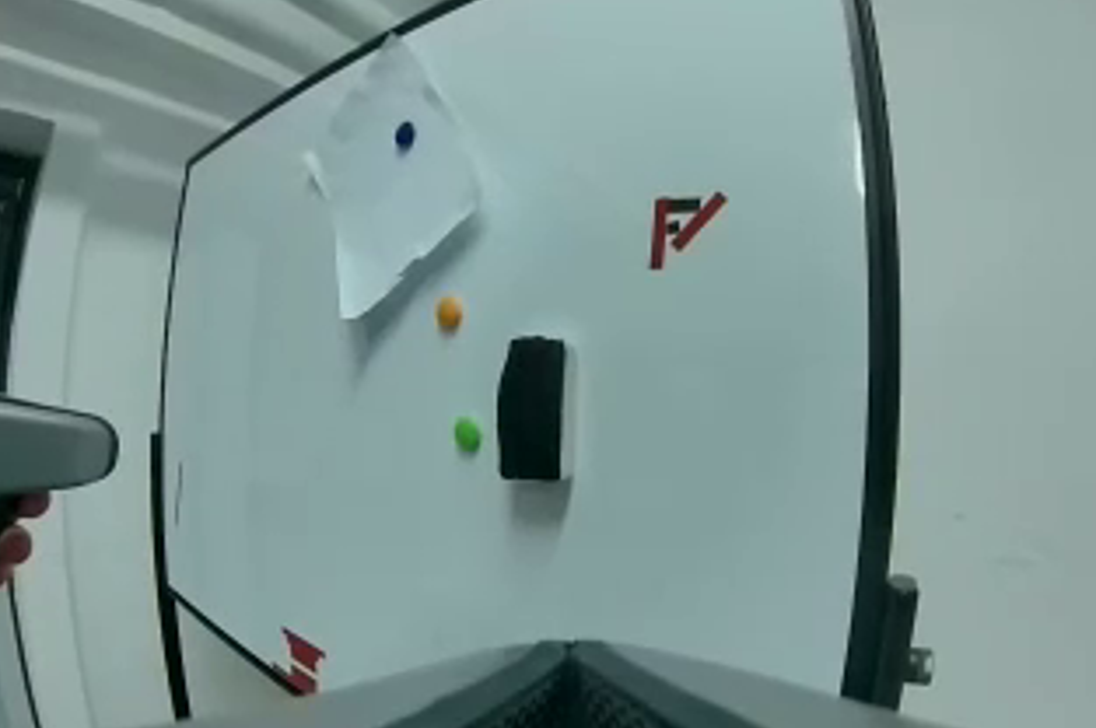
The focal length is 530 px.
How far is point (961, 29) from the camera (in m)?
0.84
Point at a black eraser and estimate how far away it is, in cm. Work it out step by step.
Position in the image: (533, 390)
Endpoints: (535, 337), (535, 481)
Size in pixels = 481 - 337 = 144 px
Actual size ≈ 11.2 cm
Depth = focal length × actual size / size in pixels = 530 × 11.2 / 144 = 41.2 cm
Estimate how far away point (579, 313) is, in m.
0.43
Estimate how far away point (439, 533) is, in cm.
49.9
